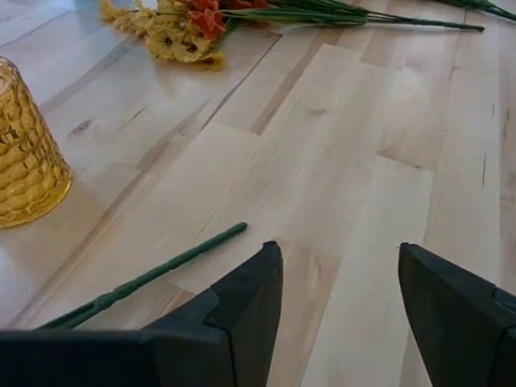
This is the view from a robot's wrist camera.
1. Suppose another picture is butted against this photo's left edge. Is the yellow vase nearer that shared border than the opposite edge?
yes
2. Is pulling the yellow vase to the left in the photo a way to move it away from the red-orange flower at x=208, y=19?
yes
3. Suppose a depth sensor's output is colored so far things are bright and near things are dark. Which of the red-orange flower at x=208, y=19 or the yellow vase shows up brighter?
the red-orange flower
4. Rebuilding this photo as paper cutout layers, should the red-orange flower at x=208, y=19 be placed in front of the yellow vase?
no
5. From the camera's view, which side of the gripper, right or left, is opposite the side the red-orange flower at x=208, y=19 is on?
right
